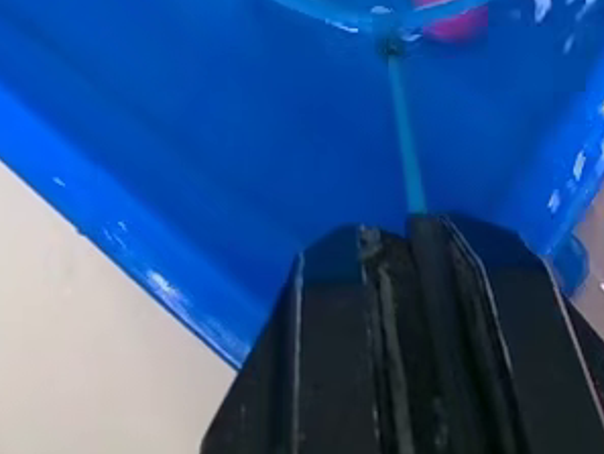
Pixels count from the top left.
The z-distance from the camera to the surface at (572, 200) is 107 millimetres.
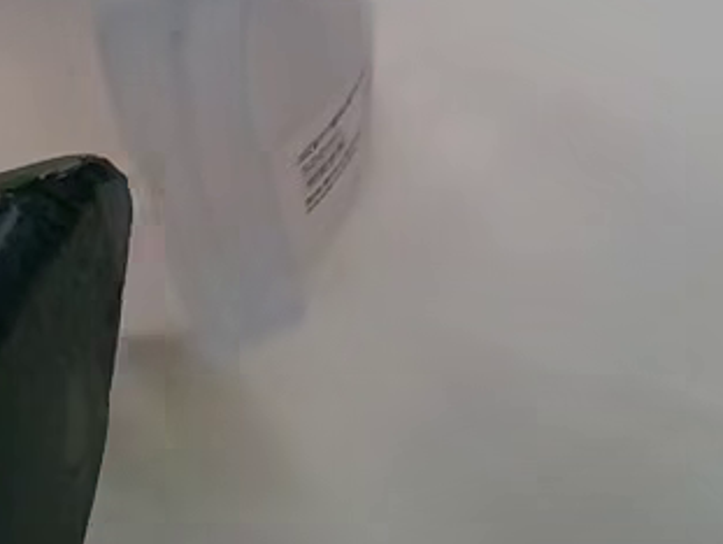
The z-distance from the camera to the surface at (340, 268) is 144 millimetres.
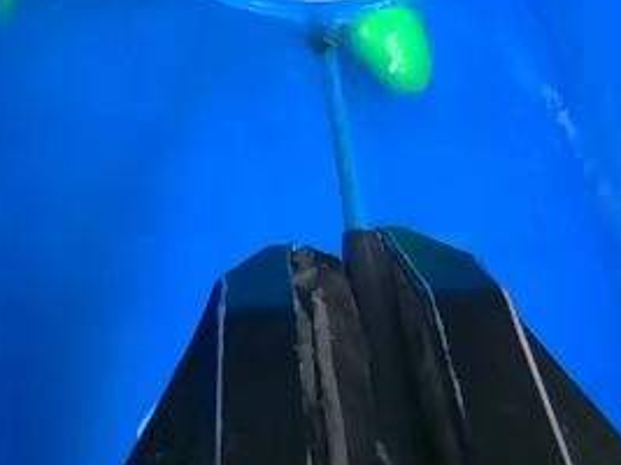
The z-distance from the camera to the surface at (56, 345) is 164 millimetres.
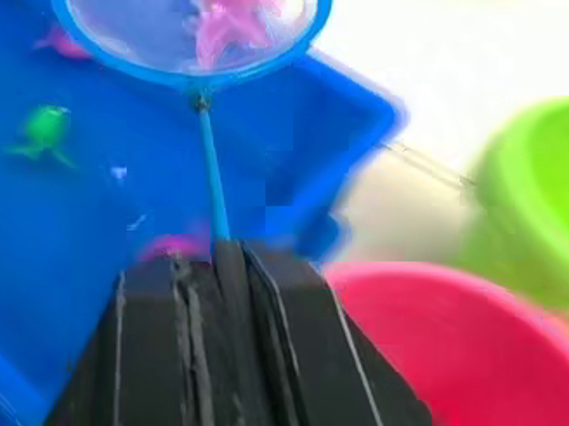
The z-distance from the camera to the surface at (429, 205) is 345 millimetres.
